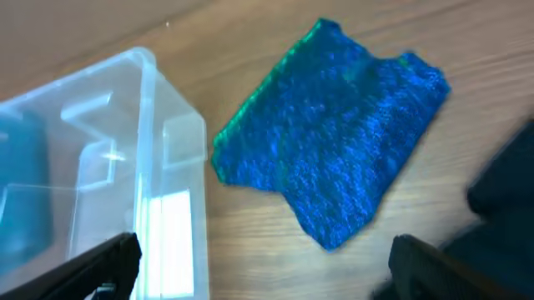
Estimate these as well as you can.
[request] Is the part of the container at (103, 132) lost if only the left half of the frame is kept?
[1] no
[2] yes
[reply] 1
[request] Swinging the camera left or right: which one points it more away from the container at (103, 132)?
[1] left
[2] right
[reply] 2
